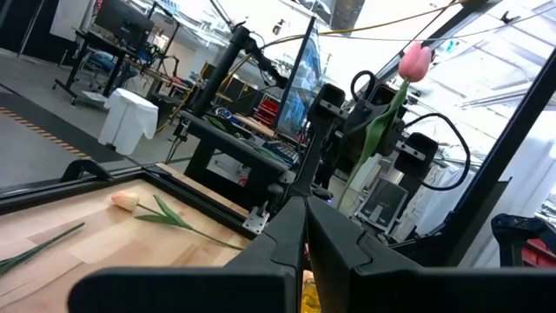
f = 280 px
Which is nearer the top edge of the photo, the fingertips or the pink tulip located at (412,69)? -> The pink tulip located at (412,69) is closer to the top edge than the fingertips.
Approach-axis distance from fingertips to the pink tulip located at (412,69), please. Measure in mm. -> That'd be 238 millimetres.
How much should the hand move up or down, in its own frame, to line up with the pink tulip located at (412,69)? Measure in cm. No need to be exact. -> For the arm to point straight at the pink tulip located at (412,69), its up/down shift in the end effector's frame is 4 centimetres up.
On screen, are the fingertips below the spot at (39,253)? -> No.
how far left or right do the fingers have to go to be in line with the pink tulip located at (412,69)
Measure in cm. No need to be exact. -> 14 centimetres to the right to line up with the pink tulip located at (412,69).
